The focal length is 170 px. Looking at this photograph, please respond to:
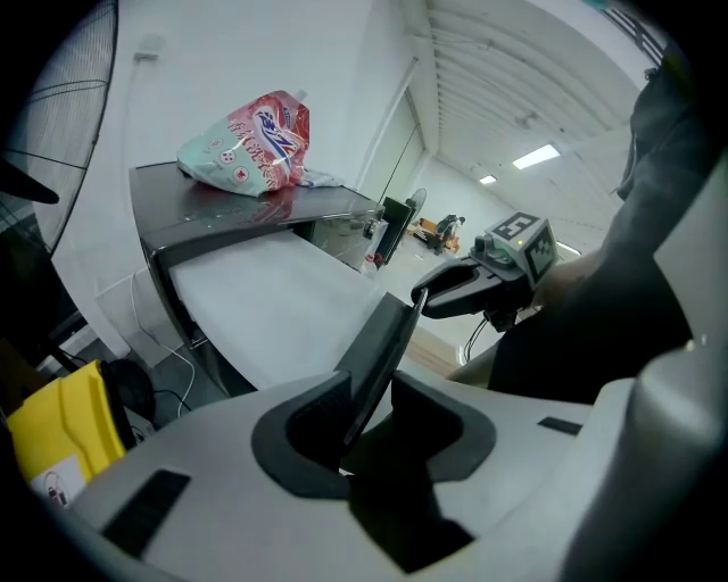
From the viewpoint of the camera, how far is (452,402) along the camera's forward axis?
6.3cm

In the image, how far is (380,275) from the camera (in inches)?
101.23

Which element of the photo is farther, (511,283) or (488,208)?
(488,208)

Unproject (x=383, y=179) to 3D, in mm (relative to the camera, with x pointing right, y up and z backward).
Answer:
(328, 2058, -2865)

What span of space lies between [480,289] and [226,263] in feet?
0.921

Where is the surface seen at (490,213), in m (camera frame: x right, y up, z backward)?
(3.345, 2.049, -3.791)

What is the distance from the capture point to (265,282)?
6.25 inches

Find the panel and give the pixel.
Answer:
(385,341)

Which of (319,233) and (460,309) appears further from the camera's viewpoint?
(319,233)

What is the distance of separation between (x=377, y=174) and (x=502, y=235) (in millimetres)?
2936

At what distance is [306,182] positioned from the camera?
0.379 meters

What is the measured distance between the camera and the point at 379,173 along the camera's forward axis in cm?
255.5

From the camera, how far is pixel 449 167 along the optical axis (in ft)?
12.744

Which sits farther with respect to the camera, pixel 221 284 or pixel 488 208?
pixel 488 208

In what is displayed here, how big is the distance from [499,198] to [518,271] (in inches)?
214.19

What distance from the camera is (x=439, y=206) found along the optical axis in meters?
4.239

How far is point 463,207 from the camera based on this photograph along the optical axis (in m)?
4.031

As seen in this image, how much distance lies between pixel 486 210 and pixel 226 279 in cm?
541.3
